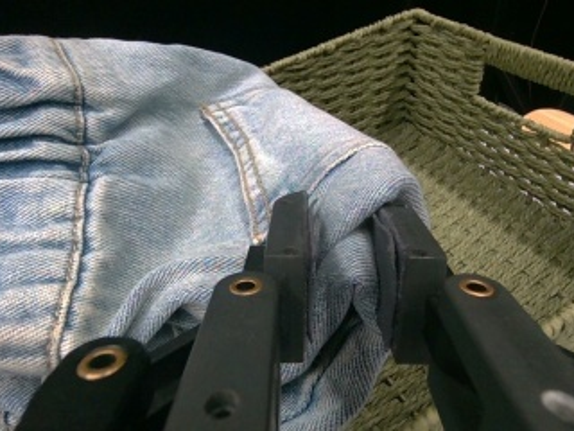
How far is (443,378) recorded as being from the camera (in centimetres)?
6.8

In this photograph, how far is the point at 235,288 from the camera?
7.4 centimetres

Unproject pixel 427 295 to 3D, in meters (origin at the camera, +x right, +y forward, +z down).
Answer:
(0.028, 0.076, 0.016)

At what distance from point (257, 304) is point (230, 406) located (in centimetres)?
2.0

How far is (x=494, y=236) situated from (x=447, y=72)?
142mm

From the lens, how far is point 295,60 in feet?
0.993

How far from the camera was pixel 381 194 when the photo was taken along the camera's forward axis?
3.82 inches

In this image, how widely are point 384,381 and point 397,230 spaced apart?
17.7cm

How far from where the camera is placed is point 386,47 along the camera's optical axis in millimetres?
334

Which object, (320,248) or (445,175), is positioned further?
(445,175)

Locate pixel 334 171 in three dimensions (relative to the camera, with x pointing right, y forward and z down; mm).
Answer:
(14, 114, -13)

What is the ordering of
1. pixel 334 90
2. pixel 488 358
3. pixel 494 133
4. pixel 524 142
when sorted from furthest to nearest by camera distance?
pixel 334 90, pixel 494 133, pixel 524 142, pixel 488 358

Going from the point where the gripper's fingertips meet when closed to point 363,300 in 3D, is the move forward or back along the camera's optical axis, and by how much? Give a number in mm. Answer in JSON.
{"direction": "back", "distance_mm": 21}

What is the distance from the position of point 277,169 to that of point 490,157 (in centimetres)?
25.4

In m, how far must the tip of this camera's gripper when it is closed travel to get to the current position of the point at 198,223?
0.062

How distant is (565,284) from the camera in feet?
0.835

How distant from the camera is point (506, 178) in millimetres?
314

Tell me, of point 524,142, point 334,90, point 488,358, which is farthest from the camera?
point 334,90

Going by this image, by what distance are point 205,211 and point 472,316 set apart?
0.368 ft

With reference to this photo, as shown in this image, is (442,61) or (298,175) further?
(442,61)

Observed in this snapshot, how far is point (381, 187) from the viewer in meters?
0.098

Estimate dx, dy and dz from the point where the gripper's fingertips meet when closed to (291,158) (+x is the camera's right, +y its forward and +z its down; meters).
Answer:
(-0.013, 0.024, -0.026)

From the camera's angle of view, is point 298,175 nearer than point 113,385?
No

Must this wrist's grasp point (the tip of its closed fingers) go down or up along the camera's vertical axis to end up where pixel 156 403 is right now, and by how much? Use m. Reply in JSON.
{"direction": "down", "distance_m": 0.024}

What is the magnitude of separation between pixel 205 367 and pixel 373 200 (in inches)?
2.33

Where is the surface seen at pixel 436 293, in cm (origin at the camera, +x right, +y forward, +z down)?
(2.9, 7.5, 1.5)

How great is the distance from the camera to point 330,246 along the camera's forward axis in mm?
98
